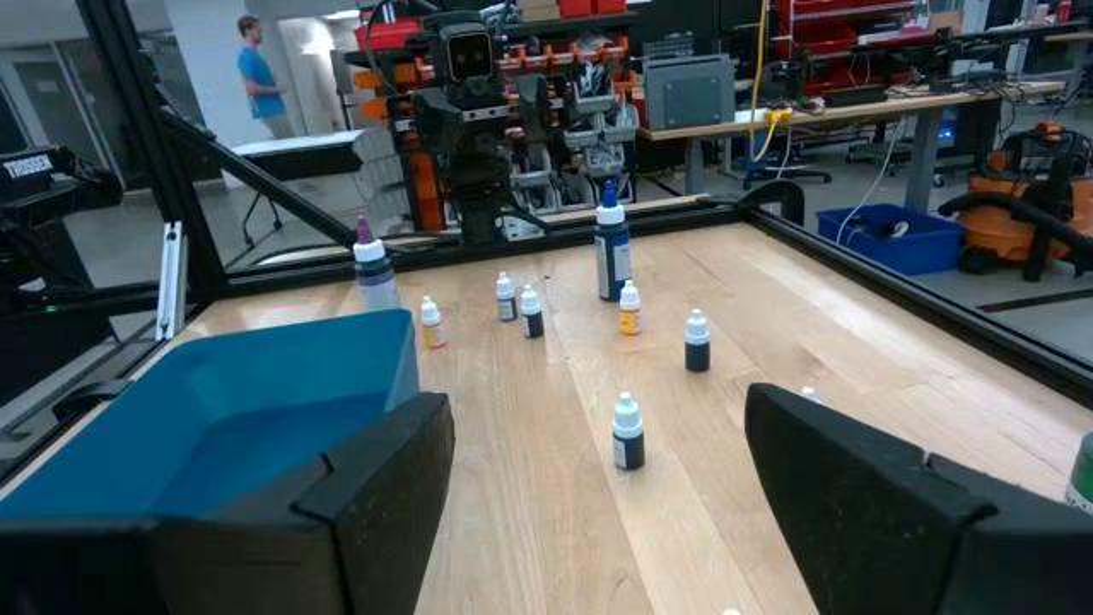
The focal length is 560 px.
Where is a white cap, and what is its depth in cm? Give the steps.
Position in the image: (627, 410)
Edges: (627, 392), (627, 436)
Size in pixels = 436 - 392 = 44 px
Actual size ≈ 2.6 cm
Depth = focal length · actual size / size in pixels = 560 · 2.6 / 44 = 33.1 cm
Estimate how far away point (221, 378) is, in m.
0.461
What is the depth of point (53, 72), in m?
3.528
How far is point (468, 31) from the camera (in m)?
0.539
